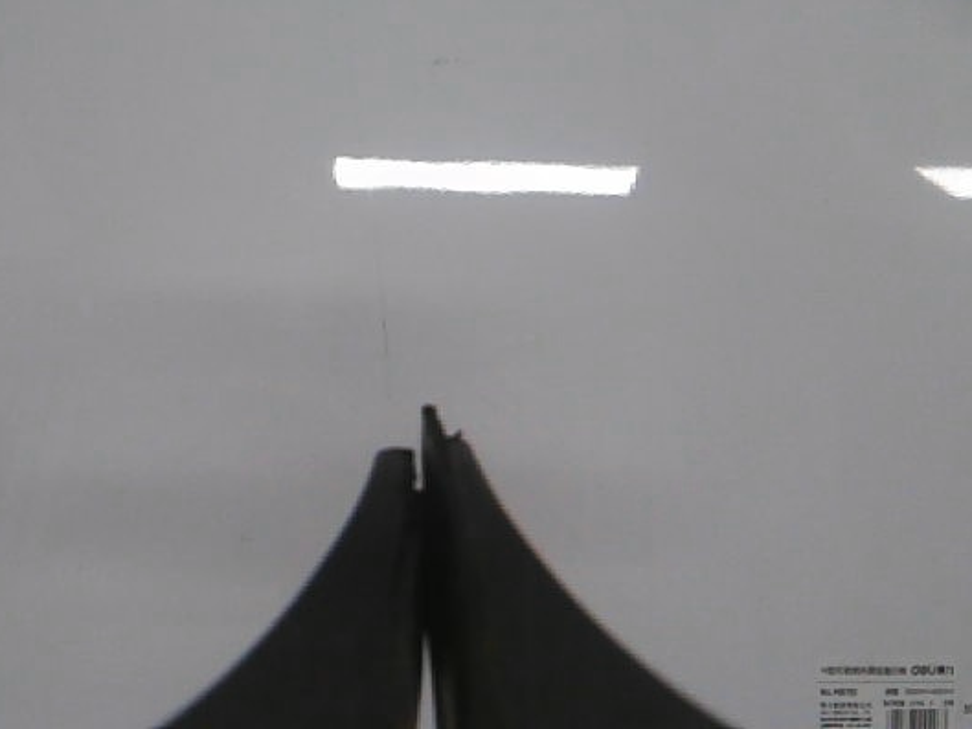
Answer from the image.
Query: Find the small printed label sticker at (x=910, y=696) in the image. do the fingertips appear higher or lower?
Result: higher
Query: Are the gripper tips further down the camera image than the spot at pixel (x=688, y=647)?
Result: no
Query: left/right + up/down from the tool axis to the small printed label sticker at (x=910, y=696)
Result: right by 161 mm, down by 168 mm
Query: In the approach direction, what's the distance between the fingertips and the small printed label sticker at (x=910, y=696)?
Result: roughly 136 mm
